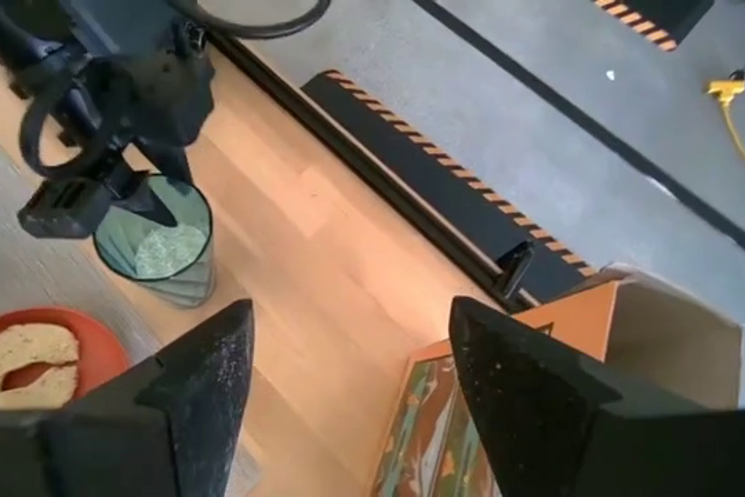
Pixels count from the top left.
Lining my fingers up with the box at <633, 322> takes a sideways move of 15.3 cm right.
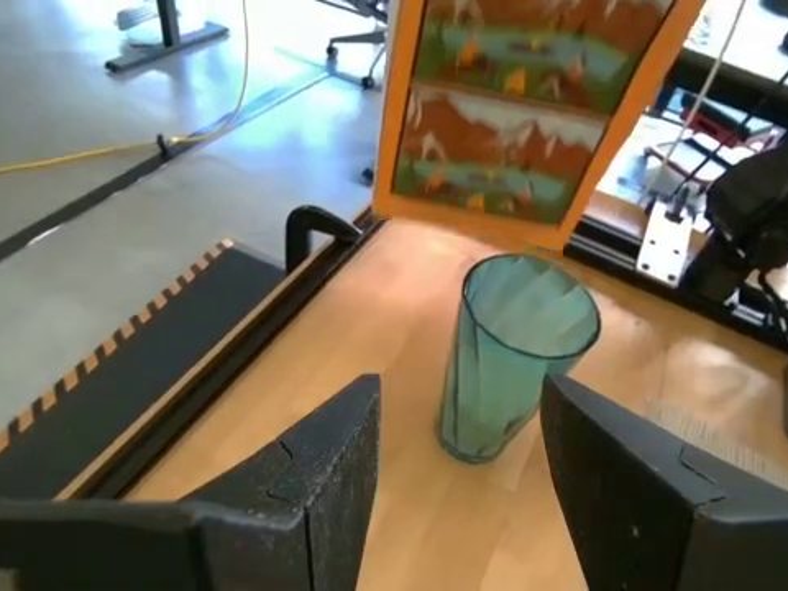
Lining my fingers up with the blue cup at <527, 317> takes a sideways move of 7.4 cm right.
